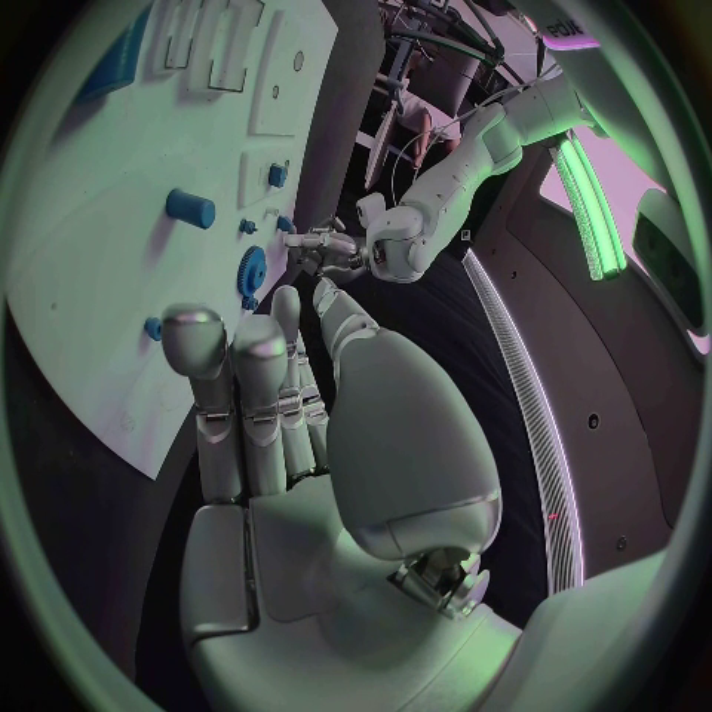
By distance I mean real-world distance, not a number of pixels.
the point at x=377, y=165 ↔ the point at x=465, y=337 distance: 1.37 meters
the point at x=499, y=373 ↔ the point at x=484, y=373 distance: 0.26 meters
the point at x=475, y=238 ↔ the point at x=337, y=137 distance: 3.22 meters
the point at x=377, y=165 range from camera: 1.39 meters
the point at x=475, y=238 depth from viewpoint: 2.63 meters
the point at x=190, y=288 or the point at x=337, y=137 in front: the point at x=190, y=288
distance from camera to the point at x=499, y=373: 1.43 meters
camera-to-point at x=484, y=373 distance: 1.34 meters
